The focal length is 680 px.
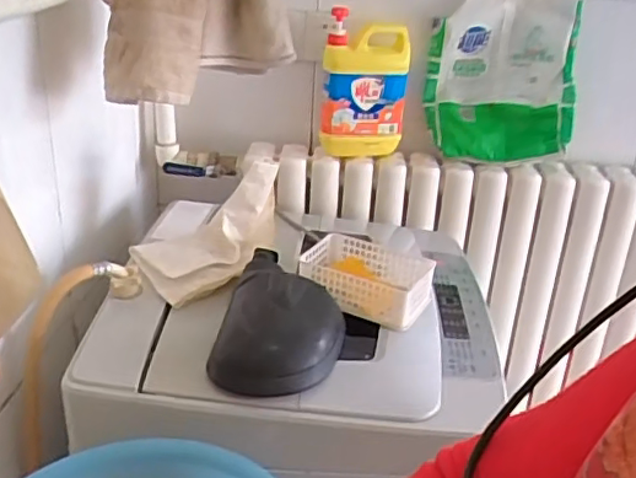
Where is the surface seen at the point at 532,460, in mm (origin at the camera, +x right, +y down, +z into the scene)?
(108, 112, 350)

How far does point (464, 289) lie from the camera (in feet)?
3.315

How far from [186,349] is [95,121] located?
1.357 feet

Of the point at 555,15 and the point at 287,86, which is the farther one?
the point at 287,86

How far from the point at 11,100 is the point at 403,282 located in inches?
22.49

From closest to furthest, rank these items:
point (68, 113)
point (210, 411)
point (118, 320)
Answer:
point (210, 411), point (118, 320), point (68, 113)

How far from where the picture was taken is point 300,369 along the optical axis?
2.485ft

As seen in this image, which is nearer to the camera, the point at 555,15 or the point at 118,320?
the point at 118,320

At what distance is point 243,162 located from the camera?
4.106ft

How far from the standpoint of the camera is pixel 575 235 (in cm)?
124.5

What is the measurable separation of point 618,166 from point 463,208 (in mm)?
308

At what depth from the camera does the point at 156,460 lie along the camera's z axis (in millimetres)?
696

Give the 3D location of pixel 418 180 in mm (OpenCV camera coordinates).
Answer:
(178, -105, 1215)

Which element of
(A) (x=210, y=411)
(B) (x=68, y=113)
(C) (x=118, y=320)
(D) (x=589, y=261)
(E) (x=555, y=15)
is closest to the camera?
(A) (x=210, y=411)

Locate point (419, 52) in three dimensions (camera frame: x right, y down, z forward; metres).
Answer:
(0.176, -0.325, 1.181)

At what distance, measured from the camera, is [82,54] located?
94.8 centimetres

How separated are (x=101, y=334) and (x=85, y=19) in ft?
1.351

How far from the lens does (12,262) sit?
579mm

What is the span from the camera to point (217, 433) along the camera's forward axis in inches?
29.63

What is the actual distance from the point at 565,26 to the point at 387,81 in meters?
0.312

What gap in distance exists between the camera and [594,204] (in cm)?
121.6

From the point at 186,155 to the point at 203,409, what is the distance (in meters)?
0.609

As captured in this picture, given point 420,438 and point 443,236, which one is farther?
point 443,236
